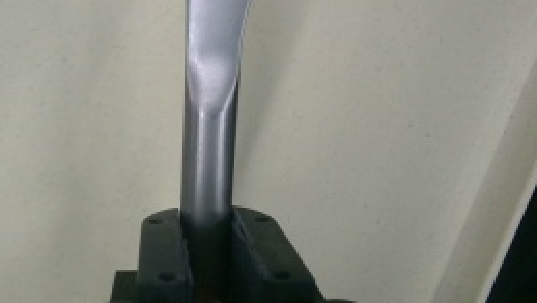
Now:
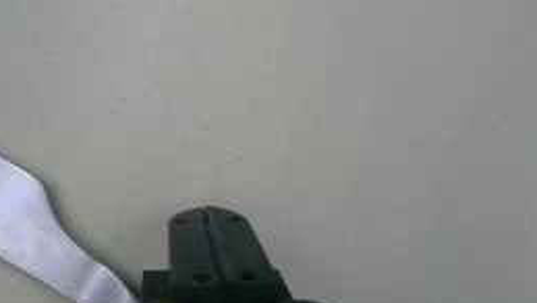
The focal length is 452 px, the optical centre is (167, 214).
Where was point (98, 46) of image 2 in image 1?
[35, 134]
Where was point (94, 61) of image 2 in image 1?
[33, 145]
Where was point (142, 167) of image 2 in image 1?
[75, 222]
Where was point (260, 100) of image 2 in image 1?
[158, 166]
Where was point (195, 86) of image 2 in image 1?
[110, 159]
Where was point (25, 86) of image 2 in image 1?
out of view
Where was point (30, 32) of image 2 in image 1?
out of view
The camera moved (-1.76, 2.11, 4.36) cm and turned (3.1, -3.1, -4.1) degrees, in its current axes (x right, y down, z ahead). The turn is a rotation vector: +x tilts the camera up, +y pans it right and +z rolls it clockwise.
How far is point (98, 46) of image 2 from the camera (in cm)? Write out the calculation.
Match in image 1: (35, 134)
Lens distortion: small
Without the rotation = (35, 134) rotated by (-3.1, 3.1, 4.1) degrees = (67, 152)
Shift in y = 152 - 46 = 106 px
Pixels from centre = 152 - 214 = -62 px
Depth = (focal length · move down - pixels from centre · move ahead) / shift = (452 · 2.11 - (-62) · 4.36) / 106 = (953.72 - (-270.32)) / 106 = 1224.04 / 106 = 11.5 cm
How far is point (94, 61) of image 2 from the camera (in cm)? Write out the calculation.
Match in image 1: (33, 145)
Lens distortion: small
Without the rotation = (33, 145) rotated by (-3.1, 3.1, 4.1) degrees = (64, 162)
Shift in y = 162 - 61 = 101 px
Pixels from centre = 162 - 214 = -52 px
Depth = (focal length · move down - pixels from centre · move ahead) / shift = (452 · 2.11 - (-52) · 4.36) / 101 = (953.72 - (-226.72)) / 101 = 1180.44 / 101 = 11.7 cm
